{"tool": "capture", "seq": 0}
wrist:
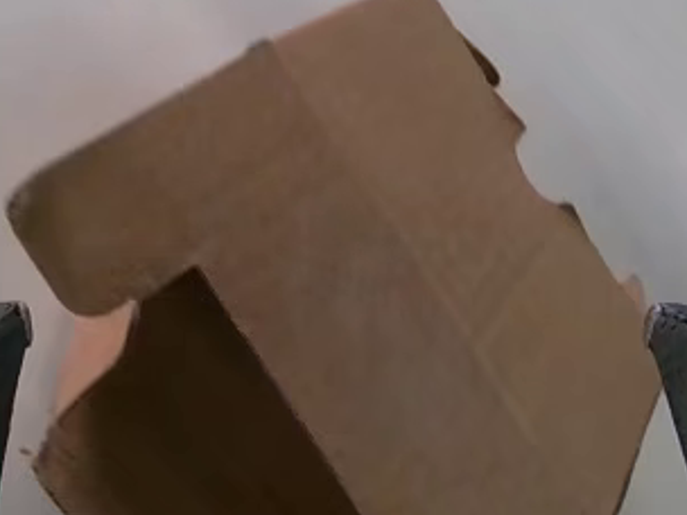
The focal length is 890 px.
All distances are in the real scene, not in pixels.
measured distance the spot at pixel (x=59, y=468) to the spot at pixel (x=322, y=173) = 2.4 inches
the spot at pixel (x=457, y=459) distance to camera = 5.5 inches
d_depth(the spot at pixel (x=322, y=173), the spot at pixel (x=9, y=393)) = 1.8 inches
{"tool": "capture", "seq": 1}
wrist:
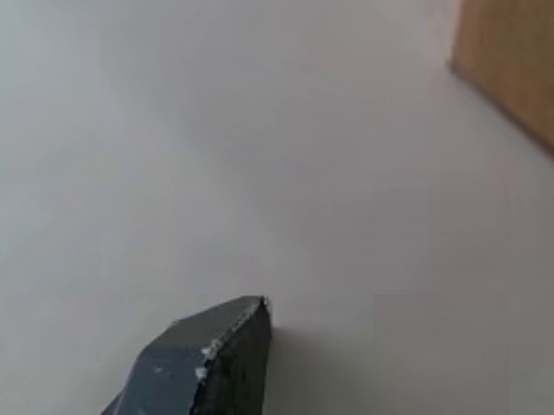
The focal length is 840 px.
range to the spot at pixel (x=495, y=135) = 4.6 inches
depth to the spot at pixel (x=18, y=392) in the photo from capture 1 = 4.1 inches
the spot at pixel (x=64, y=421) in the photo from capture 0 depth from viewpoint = 5.3 inches
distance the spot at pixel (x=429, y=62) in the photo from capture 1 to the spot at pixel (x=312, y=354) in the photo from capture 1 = 1.9 inches
